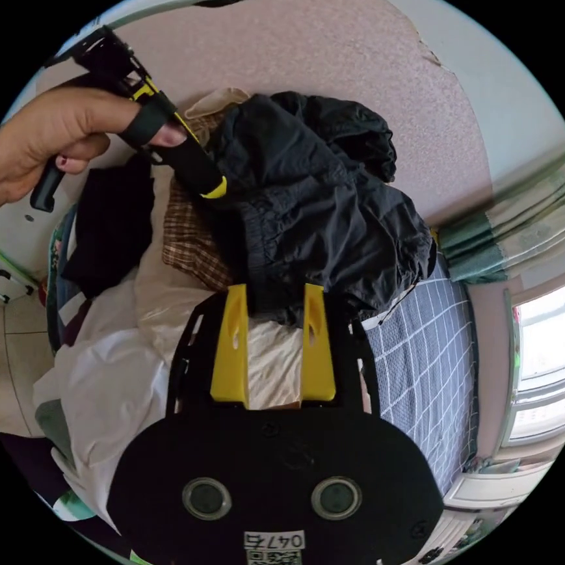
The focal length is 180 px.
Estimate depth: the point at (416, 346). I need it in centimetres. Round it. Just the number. 63
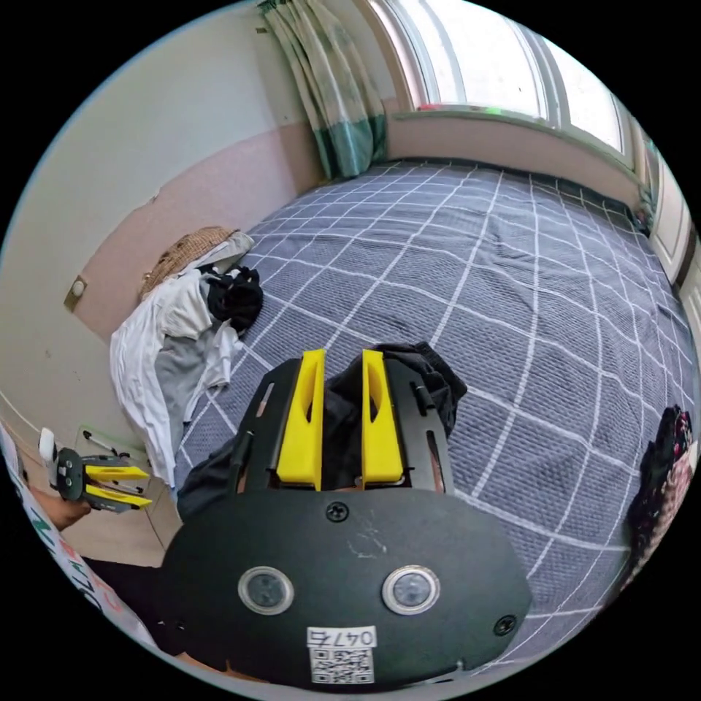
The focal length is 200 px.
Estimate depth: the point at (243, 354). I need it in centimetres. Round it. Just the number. 51
